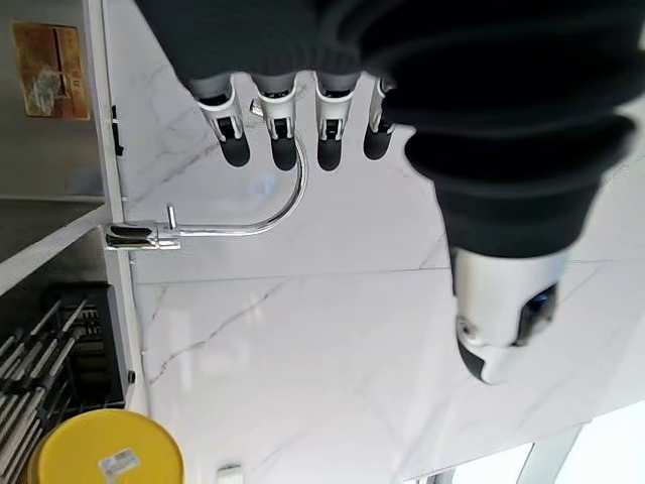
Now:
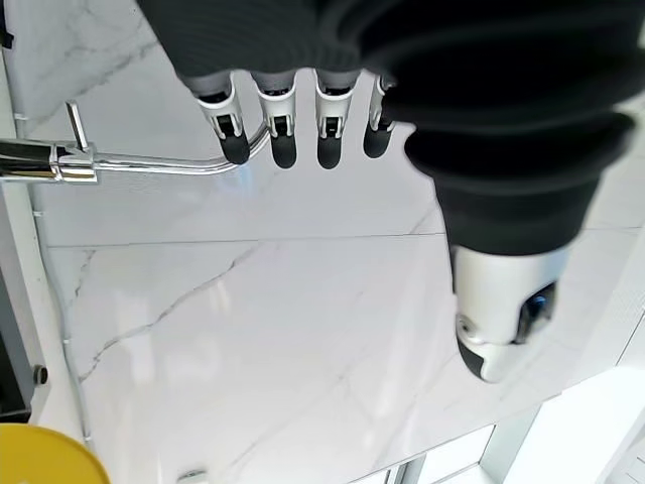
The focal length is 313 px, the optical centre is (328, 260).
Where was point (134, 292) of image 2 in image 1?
[193, 317]
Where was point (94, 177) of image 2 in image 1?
[178, 246]
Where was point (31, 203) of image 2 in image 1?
[129, 256]
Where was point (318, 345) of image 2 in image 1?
[335, 363]
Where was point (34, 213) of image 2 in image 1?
[130, 262]
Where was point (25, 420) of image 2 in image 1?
[122, 408]
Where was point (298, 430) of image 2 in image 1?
[318, 437]
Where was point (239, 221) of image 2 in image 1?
[271, 263]
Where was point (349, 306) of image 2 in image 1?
[361, 330]
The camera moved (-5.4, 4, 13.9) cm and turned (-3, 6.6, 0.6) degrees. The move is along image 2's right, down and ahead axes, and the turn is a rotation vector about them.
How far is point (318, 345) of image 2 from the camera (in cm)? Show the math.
Match in image 1: (335, 363)
Lens distortion: small
With the camera's turn undone = (335, 363) rotated by (3, -6.6, -0.6) degrees = (300, 346)
Parallax in x = 300 - 318 = -18 px
Pixels from centre = 300 - 328 = -28 px
Depth = (focal length * move right - pixels from centre * move ahead) / parallax = (313 * (-5.4) - (-28) * 13.9) / (-18) = (-1690.2 - (-389.2)) / (-18) = -1301 / (-18) = 72.3 cm
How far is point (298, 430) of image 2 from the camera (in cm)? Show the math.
Match in image 1: (318, 437)
Lens distortion: small
With the camera's turn undone = (318, 437) rotated by (3, -6.6, -0.6) degrees = (284, 418)
Parallax in x = 284 - 298 = -14 px
Pixels from centre = 284 - 328 = -44 px
Depth = (focal length * move right - pixels from centre * move ahead) / parallax = (313 * (-5.4) - (-44) * 13.9) / (-14) = (-1690.2 - (-611.6)) / (-14) = -1078.6 / (-14) = 77.0 cm
